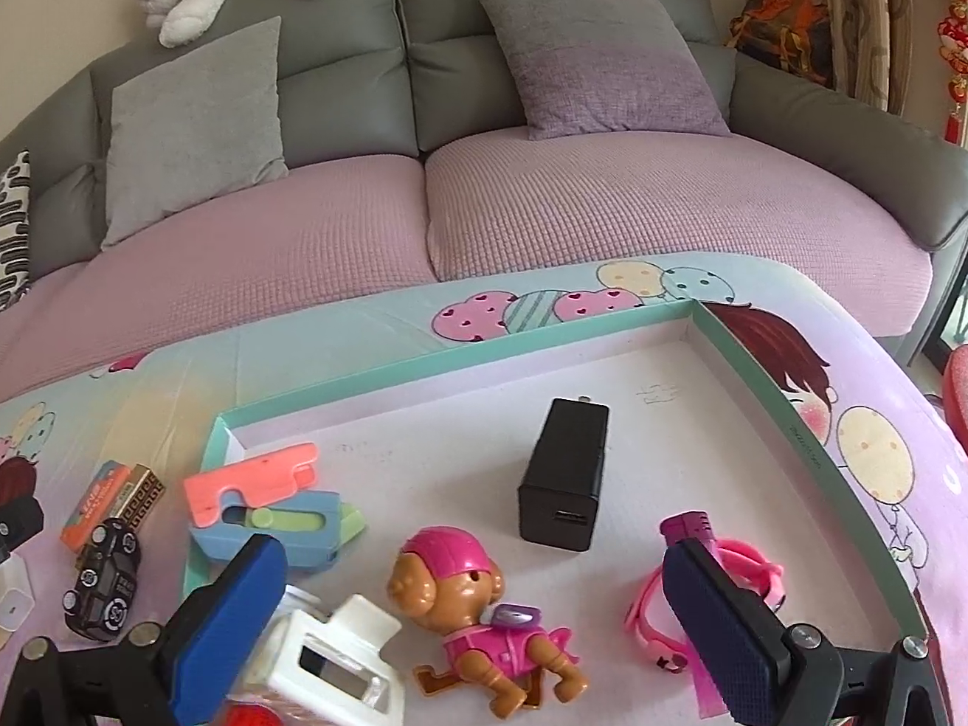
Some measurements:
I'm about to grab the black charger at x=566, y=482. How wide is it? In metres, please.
0.029 metres

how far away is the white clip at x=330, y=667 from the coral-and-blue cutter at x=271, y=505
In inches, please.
3.1 inches

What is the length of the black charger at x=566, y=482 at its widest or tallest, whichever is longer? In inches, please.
2.5 inches

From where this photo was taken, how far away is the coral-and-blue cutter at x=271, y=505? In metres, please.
0.187 metres

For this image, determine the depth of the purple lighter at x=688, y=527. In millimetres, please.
157 millimetres

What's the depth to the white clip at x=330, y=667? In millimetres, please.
139 millimetres

